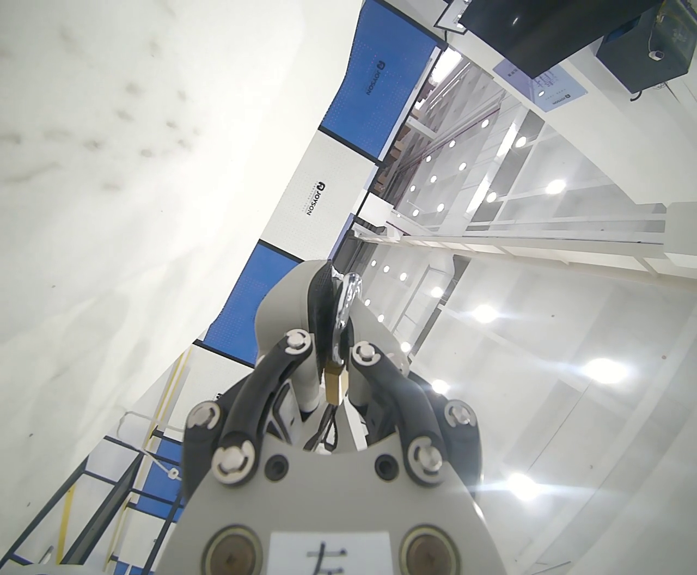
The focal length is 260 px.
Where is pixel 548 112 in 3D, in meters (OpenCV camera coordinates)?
(2.439, -2.024, 2.817)

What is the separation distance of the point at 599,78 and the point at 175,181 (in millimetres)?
3890

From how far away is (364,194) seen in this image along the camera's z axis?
2.987 m

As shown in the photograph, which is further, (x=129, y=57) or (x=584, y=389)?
(x=584, y=389)

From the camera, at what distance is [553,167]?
4639 mm

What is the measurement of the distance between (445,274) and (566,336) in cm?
288.4

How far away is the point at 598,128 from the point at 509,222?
8.722 feet

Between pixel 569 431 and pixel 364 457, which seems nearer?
pixel 364 457

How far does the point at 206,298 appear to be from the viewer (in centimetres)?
38.4

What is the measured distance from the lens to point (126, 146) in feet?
0.325

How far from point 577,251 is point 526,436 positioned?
3.043 meters

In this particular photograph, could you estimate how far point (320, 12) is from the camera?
0.205 m

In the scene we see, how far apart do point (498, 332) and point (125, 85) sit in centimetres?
599.2

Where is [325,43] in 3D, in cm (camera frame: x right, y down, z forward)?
(-1.4, -26.1, 26.6)

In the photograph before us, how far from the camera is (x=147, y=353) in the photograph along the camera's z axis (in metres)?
0.261

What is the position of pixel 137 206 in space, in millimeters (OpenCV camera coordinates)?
(-101, -40, 125)

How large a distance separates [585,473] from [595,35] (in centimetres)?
503.4

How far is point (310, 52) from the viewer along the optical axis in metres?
0.236

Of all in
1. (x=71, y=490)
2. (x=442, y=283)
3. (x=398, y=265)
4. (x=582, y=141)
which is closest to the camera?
(x=71, y=490)

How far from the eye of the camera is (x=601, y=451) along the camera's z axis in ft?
10.762

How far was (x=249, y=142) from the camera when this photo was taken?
0.218 metres

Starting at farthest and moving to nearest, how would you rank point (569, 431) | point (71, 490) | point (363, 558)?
point (569, 431)
point (71, 490)
point (363, 558)

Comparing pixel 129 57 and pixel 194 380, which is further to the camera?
pixel 194 380
